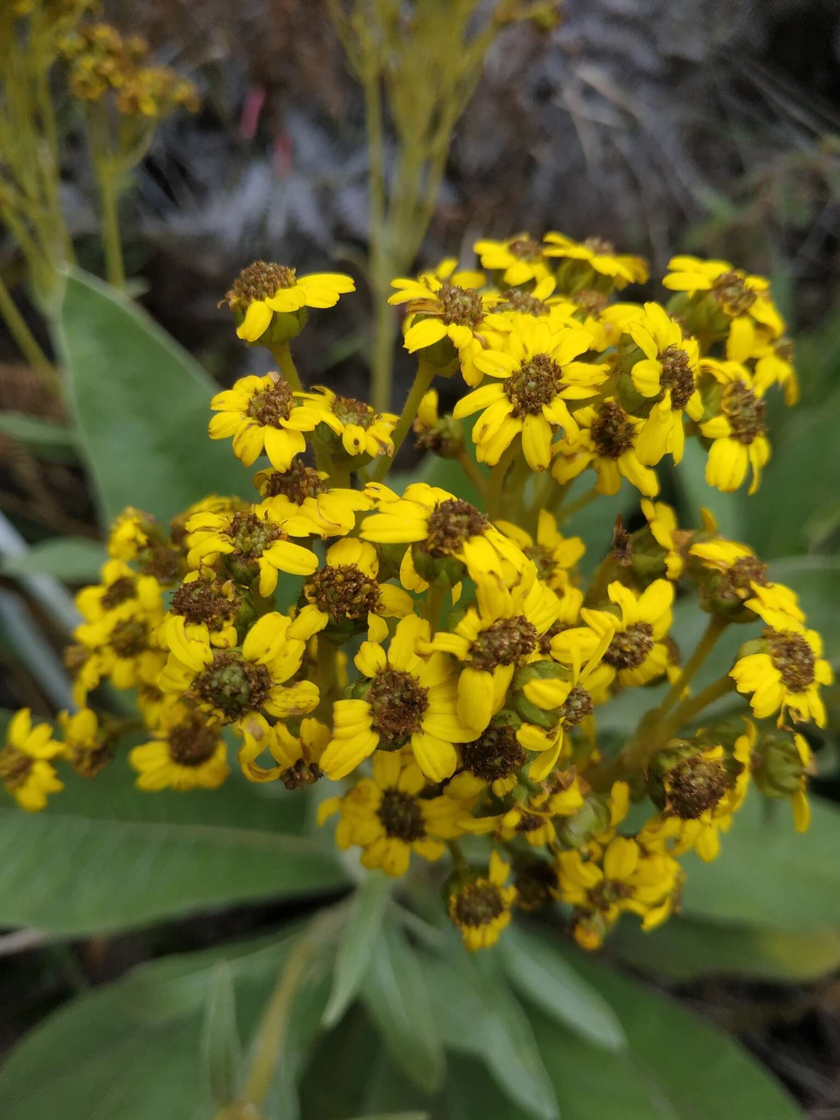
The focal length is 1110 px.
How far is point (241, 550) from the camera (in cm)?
13.2
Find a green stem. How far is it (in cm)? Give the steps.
Pixel: (407, 415)
Edges: (378, 482), (428, 363)
Size in pixels = sqrt((428 - 378)^2 + (482 - 363)^2) = 129 px
Real size ≈ 1.7 cm
Distance from the camera = focal length * real size / size in pixels = 1110 * 1.7 / 129 = 14.6 cm
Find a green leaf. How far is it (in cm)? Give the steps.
Pixel: (138, 407)
Edges: (73, 272), (187, 505)
Size in pixels = sqrt((187 - 73)^2 + (505 - 272)^2) = 259 px
Real size ≈ 5.2 cm
Distance from the camera = focal length * real size / size in pixels = 1110 * 5.2 / 259 = 22.3 cm
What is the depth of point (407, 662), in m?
0.129
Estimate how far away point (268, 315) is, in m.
0.141
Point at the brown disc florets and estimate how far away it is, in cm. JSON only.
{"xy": [397, 707], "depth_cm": 12.6}
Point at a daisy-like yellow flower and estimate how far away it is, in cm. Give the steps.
Pixel: (399, 707)
Edges: (334, 780), (428, 624)
Size in pixels = sqrt((428 - 334)^2 + (780 - 624)^2) = 182 px
Real size ≈ 2.1 cm
Distance from the camera = focal length * real size / size in pixels = 1110 * 2.1 / 182 = 12.8 cm
